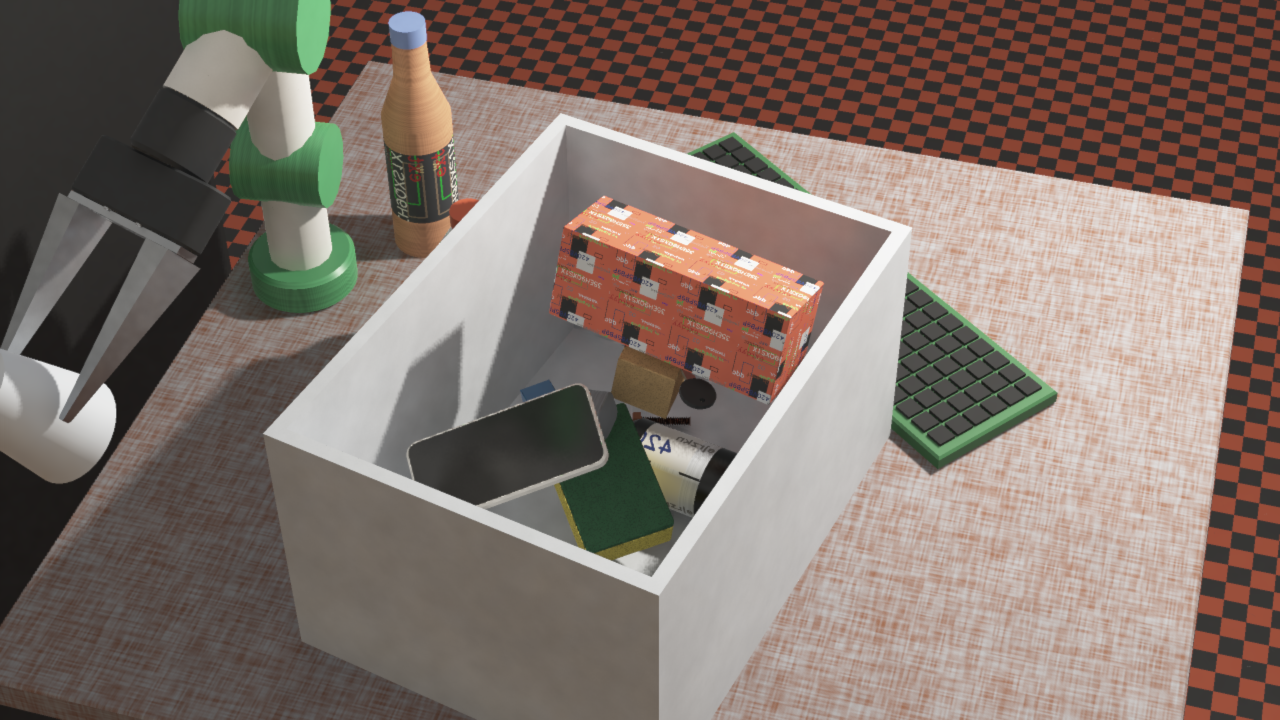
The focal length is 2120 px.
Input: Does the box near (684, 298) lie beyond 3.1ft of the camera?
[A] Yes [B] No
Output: [A]
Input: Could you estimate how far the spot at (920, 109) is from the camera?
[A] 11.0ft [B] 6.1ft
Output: [A]
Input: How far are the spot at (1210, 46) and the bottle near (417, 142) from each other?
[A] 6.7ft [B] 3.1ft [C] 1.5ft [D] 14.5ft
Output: [A]
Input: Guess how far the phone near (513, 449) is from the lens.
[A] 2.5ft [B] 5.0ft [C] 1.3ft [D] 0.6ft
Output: [B]
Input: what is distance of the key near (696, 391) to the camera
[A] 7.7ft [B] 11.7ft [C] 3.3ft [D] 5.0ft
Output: [D]
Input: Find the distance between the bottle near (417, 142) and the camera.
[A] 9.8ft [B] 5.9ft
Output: [B]
